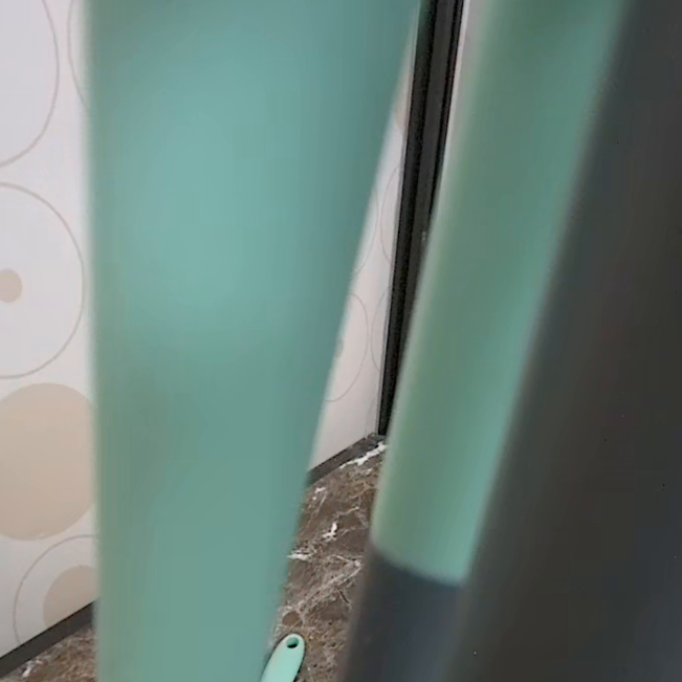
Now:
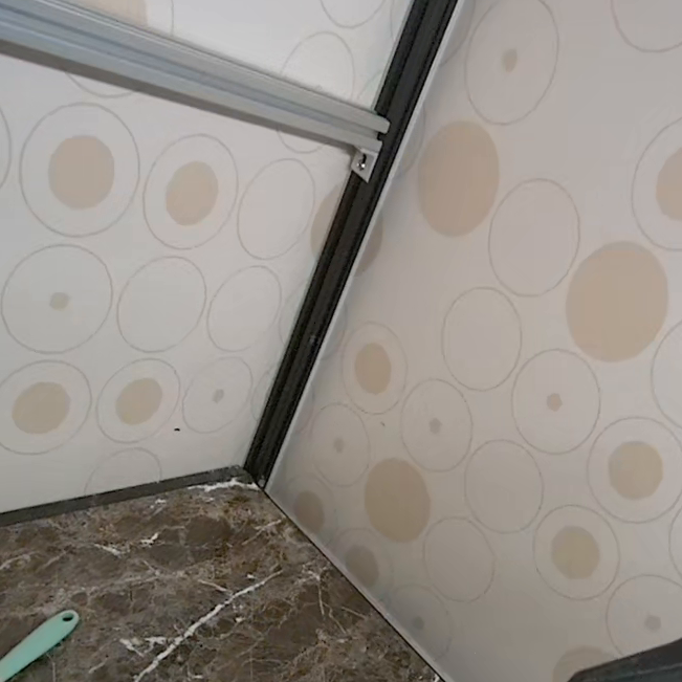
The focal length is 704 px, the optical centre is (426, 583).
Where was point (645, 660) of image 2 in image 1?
moved
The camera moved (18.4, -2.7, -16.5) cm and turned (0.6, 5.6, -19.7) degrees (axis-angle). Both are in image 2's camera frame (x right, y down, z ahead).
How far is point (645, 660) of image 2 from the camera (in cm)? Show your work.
Match in image 1: it moved, so can't triangulate
Estimated depth ≈ 21.4 cm
